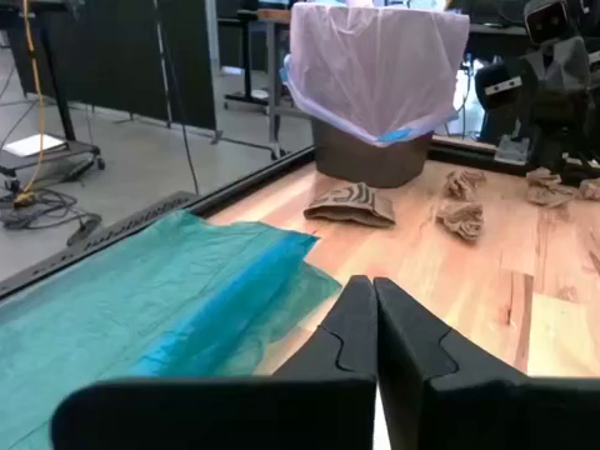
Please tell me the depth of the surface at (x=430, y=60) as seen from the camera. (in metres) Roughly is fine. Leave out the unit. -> 0.5
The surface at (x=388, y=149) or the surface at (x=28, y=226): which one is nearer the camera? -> surface at (x=388, y=149)
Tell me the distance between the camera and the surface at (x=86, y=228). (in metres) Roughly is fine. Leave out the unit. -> 2.1
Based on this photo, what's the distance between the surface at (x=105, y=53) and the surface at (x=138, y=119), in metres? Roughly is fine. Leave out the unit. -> 0.6
